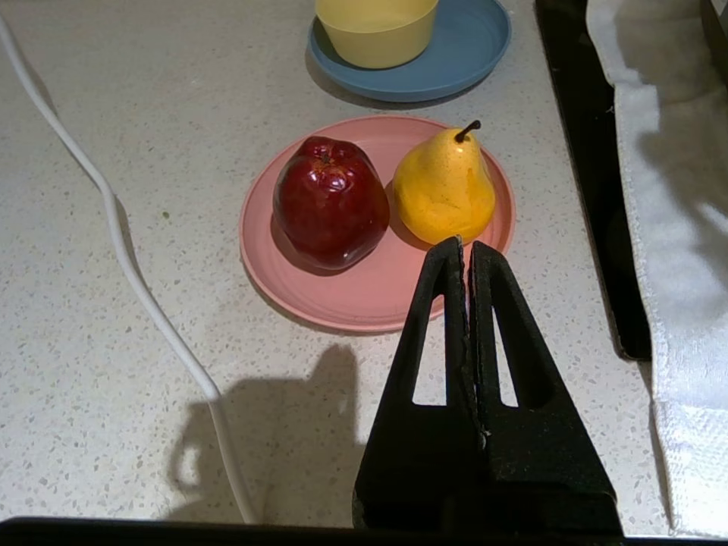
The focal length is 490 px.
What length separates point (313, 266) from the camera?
1.111 feet

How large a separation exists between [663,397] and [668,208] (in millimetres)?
153

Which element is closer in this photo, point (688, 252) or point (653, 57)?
point (688, 252)

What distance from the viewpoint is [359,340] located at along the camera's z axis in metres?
0.316

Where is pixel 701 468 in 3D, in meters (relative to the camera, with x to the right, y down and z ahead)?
(0.183, 0.106, 0.247)

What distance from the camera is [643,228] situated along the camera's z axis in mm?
340

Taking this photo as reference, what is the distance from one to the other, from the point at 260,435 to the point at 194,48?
404 millimetres

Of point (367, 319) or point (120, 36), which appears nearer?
point (367, 319)

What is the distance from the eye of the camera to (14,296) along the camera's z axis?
1.169ft

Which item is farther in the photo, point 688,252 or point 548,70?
point 548,70

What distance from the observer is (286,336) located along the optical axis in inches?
12.66

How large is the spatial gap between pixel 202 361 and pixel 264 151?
0.621 ft

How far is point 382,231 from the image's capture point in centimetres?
31.5

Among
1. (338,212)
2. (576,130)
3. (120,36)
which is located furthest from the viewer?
(120,36)

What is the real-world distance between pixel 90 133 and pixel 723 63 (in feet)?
1.687

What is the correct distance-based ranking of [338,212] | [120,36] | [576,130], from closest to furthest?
[338,212]
[576,130]
[120,36]

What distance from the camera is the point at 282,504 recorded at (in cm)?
26.5

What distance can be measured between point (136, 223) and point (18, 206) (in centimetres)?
9.9

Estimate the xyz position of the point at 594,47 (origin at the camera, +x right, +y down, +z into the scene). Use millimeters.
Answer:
(227, -222, 465)

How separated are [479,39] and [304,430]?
40.7 centimetres

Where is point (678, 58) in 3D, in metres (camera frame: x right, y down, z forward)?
(0.291, -0.199, 0.429)

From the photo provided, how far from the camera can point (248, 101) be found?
1.511 ft

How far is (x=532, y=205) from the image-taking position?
370 mm
